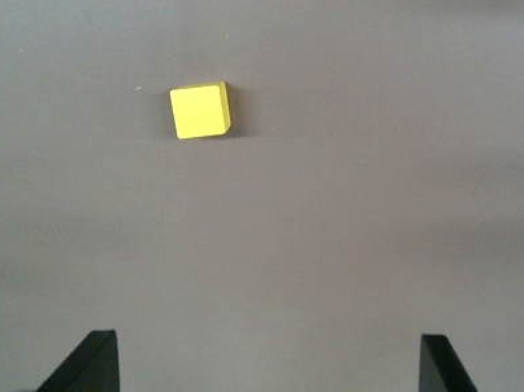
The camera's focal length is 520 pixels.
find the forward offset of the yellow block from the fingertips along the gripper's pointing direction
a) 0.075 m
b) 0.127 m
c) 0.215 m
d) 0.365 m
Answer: d
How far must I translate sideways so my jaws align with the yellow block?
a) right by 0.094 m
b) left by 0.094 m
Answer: b
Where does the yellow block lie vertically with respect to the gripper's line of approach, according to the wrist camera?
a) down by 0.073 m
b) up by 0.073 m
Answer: b
